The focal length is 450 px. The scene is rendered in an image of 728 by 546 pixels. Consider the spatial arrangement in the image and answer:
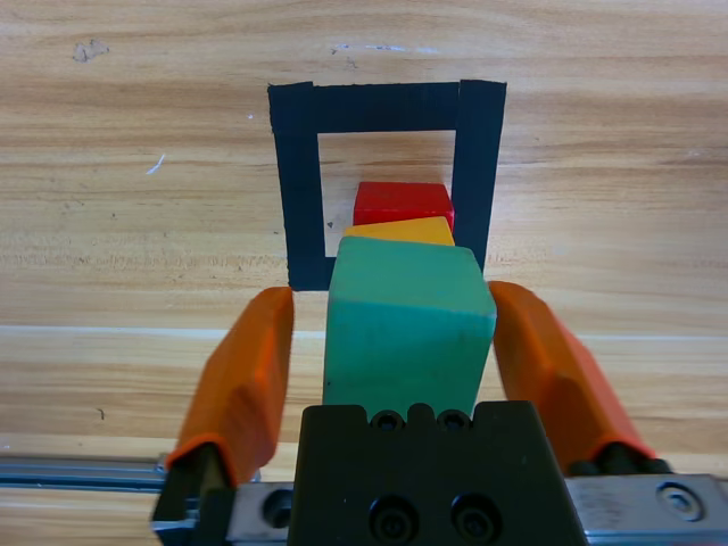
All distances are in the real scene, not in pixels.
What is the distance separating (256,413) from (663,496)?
0.080 m

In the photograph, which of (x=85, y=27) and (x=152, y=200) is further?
(x=152, y=200)

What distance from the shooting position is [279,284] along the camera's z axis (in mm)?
242

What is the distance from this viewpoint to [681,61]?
0.181 metres

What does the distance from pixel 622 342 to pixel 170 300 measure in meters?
0.255

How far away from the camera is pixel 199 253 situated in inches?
9.28

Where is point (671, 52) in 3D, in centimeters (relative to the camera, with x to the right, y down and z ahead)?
(12.6, -9.1, 18.0)

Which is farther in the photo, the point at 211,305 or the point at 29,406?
the point at 29,406

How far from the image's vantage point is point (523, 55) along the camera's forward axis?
18.3cm

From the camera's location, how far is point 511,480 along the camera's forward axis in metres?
0.067

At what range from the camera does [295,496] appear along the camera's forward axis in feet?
0.217

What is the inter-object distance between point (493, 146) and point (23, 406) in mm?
337

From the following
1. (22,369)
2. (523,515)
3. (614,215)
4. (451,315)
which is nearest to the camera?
(523,515)

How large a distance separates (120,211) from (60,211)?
0.105ft

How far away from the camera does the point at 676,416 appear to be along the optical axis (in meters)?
0.272

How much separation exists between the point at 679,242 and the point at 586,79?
9.7 cm

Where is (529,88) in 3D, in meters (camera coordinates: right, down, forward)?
(0.071, -0.080, 0.189)

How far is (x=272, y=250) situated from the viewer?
23.3cm

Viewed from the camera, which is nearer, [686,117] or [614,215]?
[686,117]

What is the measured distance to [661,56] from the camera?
0.181 meters

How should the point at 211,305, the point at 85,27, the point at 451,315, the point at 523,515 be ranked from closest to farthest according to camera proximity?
the point at 523,515 → the point at 451,315 → the point at 85,27 → the point at 211,305

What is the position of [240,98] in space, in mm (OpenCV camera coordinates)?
(-54, -79, 198)

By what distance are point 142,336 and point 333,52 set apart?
0.628 feet
